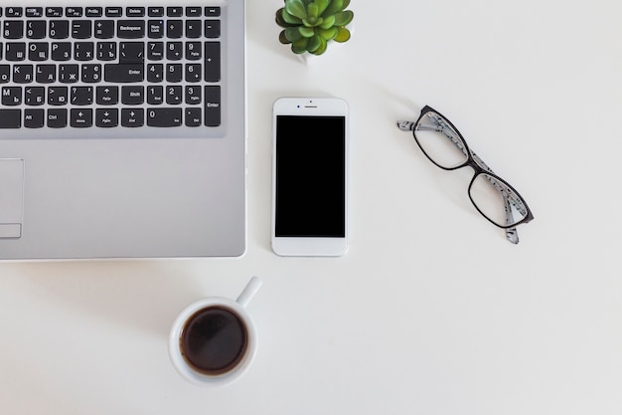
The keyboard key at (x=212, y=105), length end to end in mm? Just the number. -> 33
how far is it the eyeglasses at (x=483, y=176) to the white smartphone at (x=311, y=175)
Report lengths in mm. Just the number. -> 156
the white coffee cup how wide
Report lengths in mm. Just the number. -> 70
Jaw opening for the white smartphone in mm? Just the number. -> 65
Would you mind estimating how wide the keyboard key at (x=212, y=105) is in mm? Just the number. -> 13
